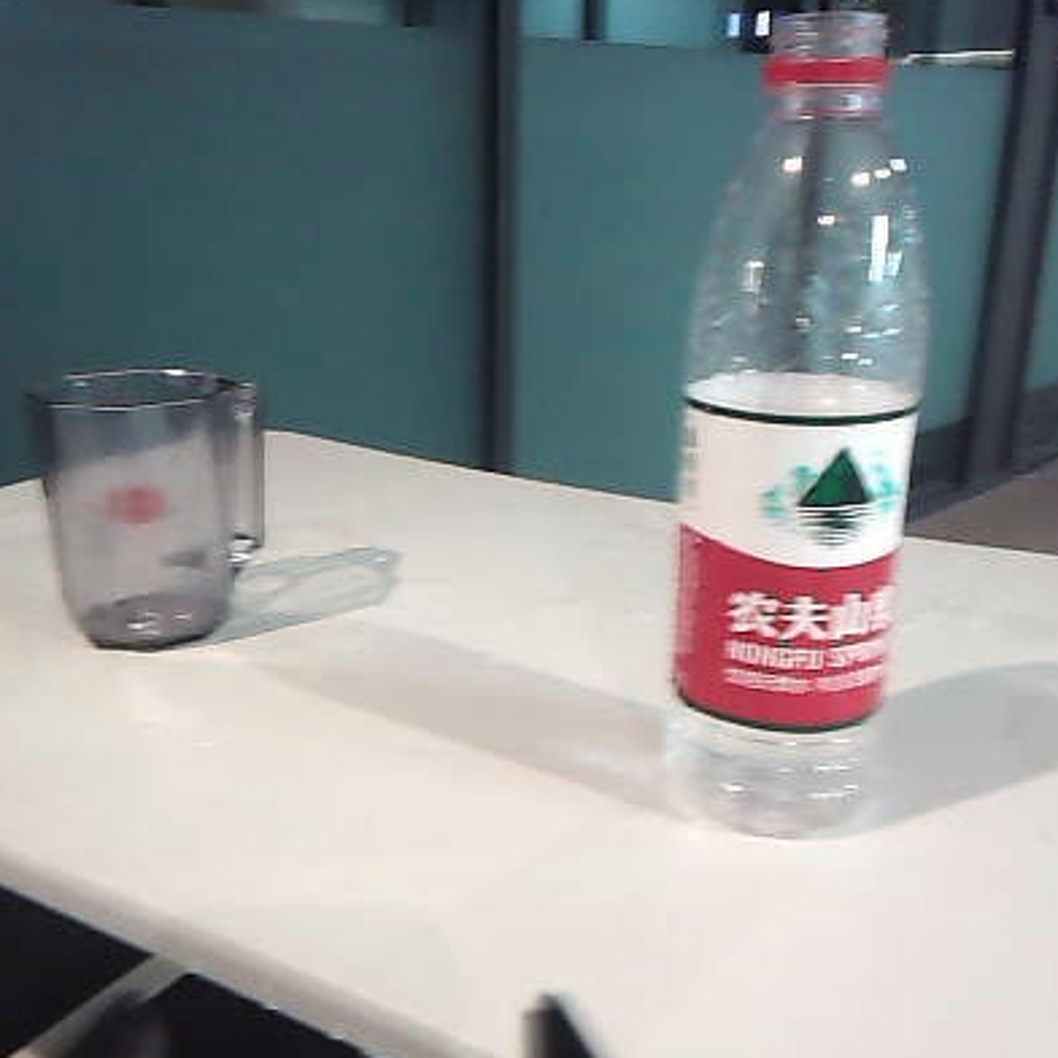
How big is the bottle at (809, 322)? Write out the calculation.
True size ≈ 23.0 cm
Edge pixels: (753, 830), (844, 12)
Size in the image = √((844 − 753)² + (830 − 12)²) = 823 px
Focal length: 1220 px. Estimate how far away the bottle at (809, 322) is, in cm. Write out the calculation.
Distance from the camera = focal length × true size ÷ size in the image = 1220 × 23.0 ÷ 823 = 34.1 cm
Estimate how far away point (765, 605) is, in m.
0.341
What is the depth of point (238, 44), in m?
1.769
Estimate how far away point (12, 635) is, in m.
0.529
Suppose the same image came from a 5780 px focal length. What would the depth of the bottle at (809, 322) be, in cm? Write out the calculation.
Distance from the camera = focal length × true size ÷ size in the image = 5780 × 23.0 ÷ 823 = 161.5 cm
